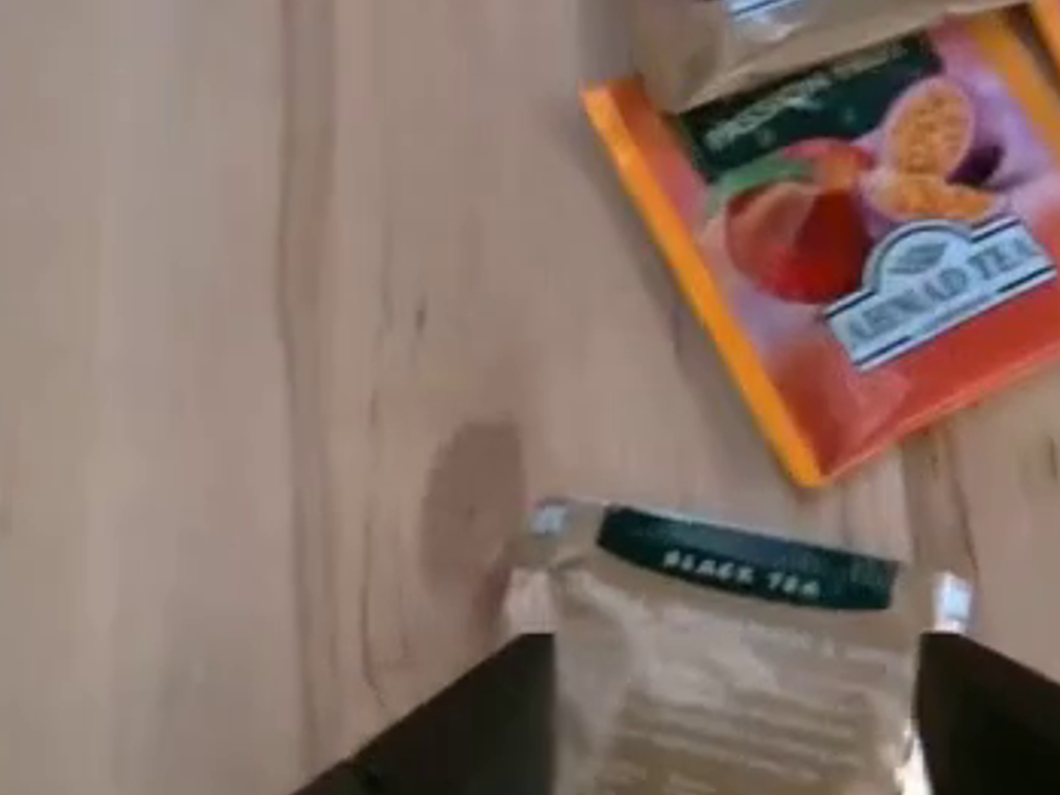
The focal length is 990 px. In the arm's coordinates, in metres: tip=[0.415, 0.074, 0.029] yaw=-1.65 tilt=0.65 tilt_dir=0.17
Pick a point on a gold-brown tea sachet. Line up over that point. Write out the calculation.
Gold-brown tea sachet: at (717, 790)
Spot straight below the gripper: (778, 690)
Offset right in the picture ≈ -0.009 m
Offset up in the picture ≈ -0.014 m
Picture right, in the arm's axes = (cos(yaw), sin(yaw)) = (cos(-1.65), sin(-1.65)) = (-0.079, -0.997)
Picture up, in the arm's axes = (-sin(yaw), cos(yaw)) = (0.997, -0.079)
Move = offset right × picture right + offset up × picture up = -0.009 × (-0.079, -0.997) + (-0.014) × (0.997, -0.079) = (-0.013, 0.010) m
New position = tip + move = (0.415, 0.074) + (-0.013, 0.010) = (0.402, 0.084) m
Length of the move = √((-0.013)² + 0.010²) = 0.016 m
Already lined up (within 0.02 m)? 0.016 < 0.02, so yes
